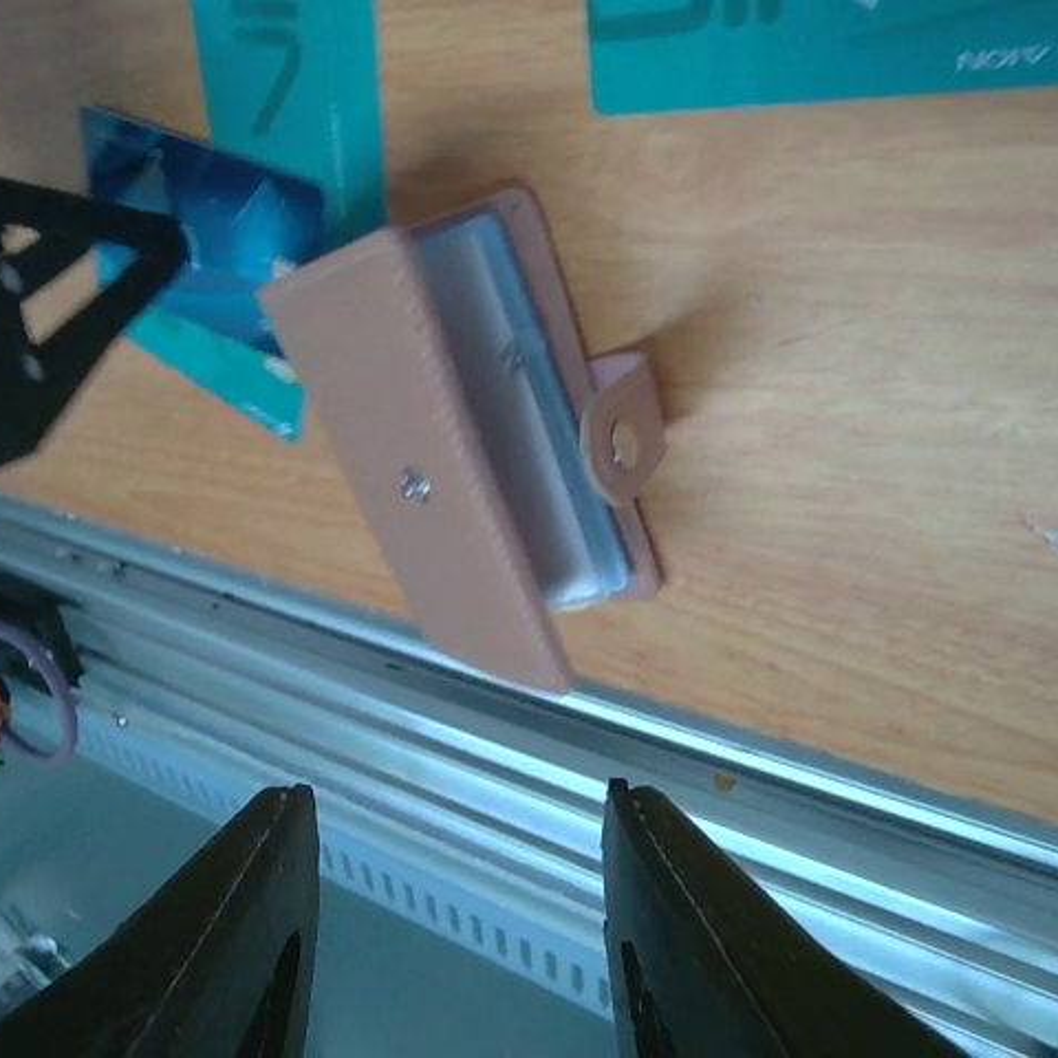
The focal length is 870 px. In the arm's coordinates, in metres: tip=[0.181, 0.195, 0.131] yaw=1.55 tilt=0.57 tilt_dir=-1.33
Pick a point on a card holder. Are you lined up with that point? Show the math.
Card holder: at (541, 474)
Going straight down, the gripper lands at: (772, 409)
Offset right in the image ~ -0.045 m
Offset up in the image ~ -0.022 m
Image right, in the arm's axes = (cos(yaw), sin(yaw)) = (cos(1.55), sin(1.55)) = (0.021, 1.000)
Image up, in the arm's axes = (-sin(yaw), cos(yaw)) = (-1.000, 0.021)
Move = offset right * image right + offset up * image up = -0.045 * (0.021, 1.000) + (-0.022) * (-1.000, 0.021) = (0.021, -0.045) m
Goal = tip + move = (0.181, 0.195) + (0.021, -0.045) = (0.202, 0.150) m
Length of the move = sqrt(0.021**2 + (-0.045)**2) = 0.050 m
Lined up (within 0.02 m)? 0.050 >= 0.02, so no
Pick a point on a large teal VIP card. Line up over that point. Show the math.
Large teal VIP card: at (664, 54)
Going straight down, the gripper lands at: (772, 409)
Offset right in the image ~ -0.031 m
Offset up in the image ~ 0.065 m
Image right, in the arm's axes = (cos(yaw), sin(yaw)) = (cos(1.55), sin(1.55)) = (0.021, 1.000)
Image up, in the arm's axes = (-sin(yaw), cos(yaw)) = (-1.000, 0.021)
Move = offset right * image right + offset up * image up = -0.031 * (0.021, 1.000) + 0.065 * (-1.000, 0.021) = (-0.066, -0.030) m
Goal = tip + move = (0.181, 0.195) + (-0.066, -0.030) = (0.115, 0.165) m
Length of the move = sqrt((-0.066)**2 + (-0.030)**2) = 0.072 m
Lined up before the move (within 0.02 m)? 0.072 >= 0.02, so no
